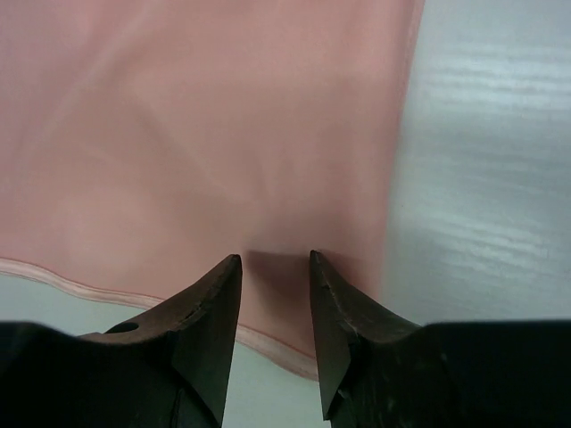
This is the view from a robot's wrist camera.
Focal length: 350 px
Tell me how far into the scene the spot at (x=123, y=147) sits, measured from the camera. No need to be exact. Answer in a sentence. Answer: The spot at (x=123, y=147) sits about 168 millimetres away.
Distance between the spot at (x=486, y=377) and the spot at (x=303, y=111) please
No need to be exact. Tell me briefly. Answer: About 127 millimetres, straight-line.
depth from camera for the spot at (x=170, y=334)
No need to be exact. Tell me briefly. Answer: About 67 millimetres.
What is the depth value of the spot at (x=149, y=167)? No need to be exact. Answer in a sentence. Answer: I'd estimate 166 millimetres.
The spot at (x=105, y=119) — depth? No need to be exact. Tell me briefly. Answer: 166 millimetres from the camera.
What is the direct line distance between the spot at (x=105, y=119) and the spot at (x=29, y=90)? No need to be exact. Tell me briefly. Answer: Roughly 46 millimetres.
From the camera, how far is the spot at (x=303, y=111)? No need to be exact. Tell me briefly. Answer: 144 millimetres or so.
